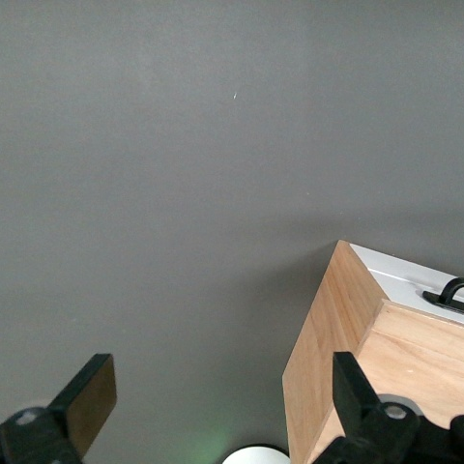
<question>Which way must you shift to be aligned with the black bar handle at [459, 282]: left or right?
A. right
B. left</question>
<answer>A.</answer>
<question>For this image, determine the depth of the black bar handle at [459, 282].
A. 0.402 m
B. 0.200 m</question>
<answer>A.</answer>
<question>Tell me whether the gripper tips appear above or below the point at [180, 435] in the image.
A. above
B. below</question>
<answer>A.</answer>
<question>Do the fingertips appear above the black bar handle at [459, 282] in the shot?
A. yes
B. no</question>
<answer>B.</answer>
